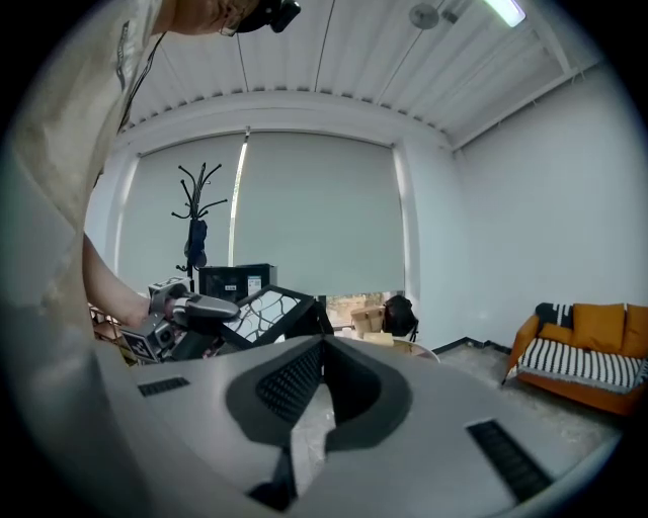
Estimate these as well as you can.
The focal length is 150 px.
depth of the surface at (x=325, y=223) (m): 1.4
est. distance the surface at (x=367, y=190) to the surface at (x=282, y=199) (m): 0.9
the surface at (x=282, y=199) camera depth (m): 1.3
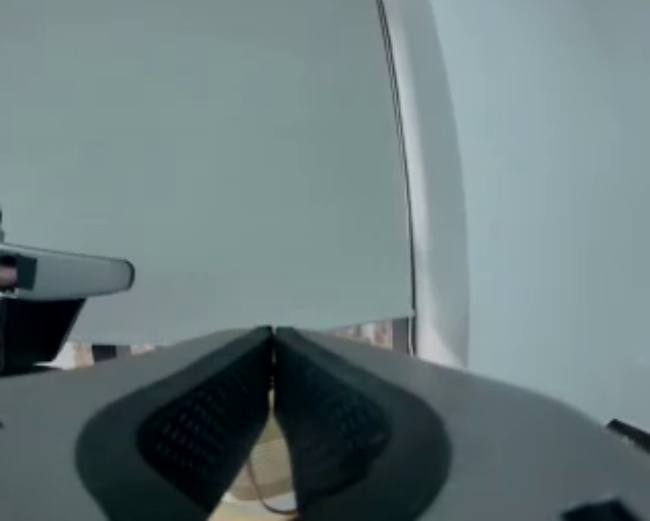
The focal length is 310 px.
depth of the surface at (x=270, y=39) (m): 0.7
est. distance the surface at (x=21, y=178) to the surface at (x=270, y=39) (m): 0.8
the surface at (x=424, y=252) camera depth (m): 0.9
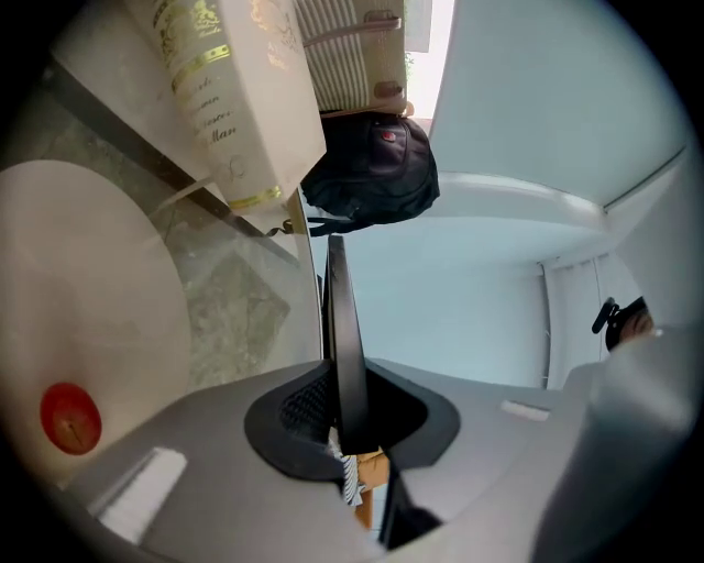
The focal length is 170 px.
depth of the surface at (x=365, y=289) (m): 1.6
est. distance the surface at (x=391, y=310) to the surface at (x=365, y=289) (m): 0.3
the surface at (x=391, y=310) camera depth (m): 1.5
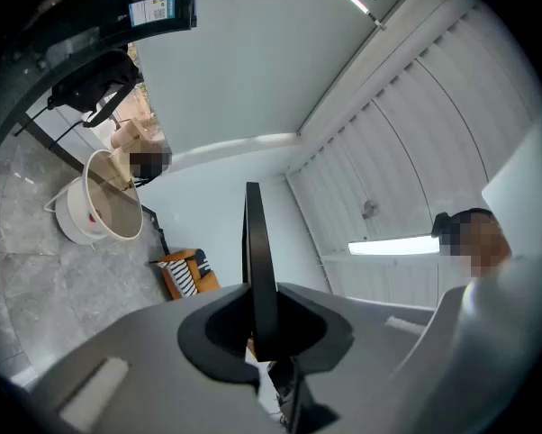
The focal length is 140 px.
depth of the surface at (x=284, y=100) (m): 1.2
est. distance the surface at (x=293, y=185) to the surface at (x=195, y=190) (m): 1.9
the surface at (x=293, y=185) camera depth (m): 2.8
